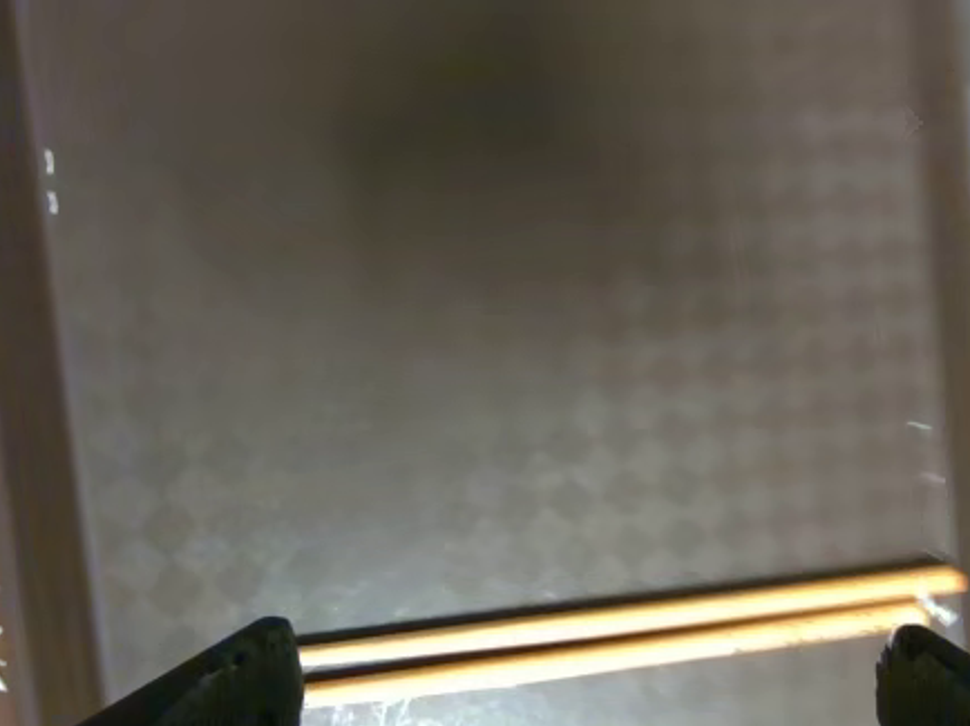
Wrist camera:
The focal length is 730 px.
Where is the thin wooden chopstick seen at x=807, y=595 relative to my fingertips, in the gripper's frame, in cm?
Go 7.3 cm right, 9.5 cm down and 12.2 cm forward.
